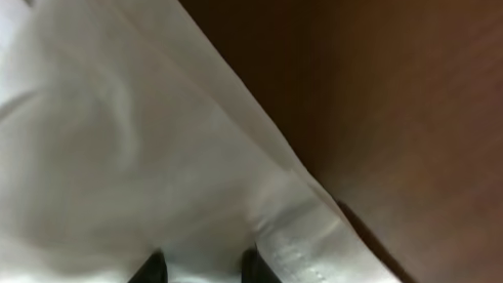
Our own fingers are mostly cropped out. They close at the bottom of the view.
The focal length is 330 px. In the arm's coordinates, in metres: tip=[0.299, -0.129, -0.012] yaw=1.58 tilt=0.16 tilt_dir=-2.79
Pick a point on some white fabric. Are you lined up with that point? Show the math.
White fabric: pixel (125, 159)
Going straight down, the gripper lands at: (205, 273)
Offset right in the image ≈ -0.022 m
Offset up in the image ≈ 0.034 m
Image right, in the arm's axes = (cos(yaw), sin(yaw)) = (cos(1.58), sin(1.58)) = (-0.009, 1.000)
Image up, in the arm's axes = (-sin(yaw), cos(yaw)) = (-1.000, -0.009)
Move = offset right × image right + offset up × image up = -0.022 × (-0.009, 1.000) + 0.034 × (-1.000, -0.009) = (-0.034, -0.022) m
Target = tip + move = (0.299, -0.129) + (-0.034, -0.022) = (0.265, -0.151) m
Distance to move = √((-0.034)² + (-0.022)²) = 0.040 m
Lined up (within 0.02 m)? 0.040 ≥ 0.02, so no
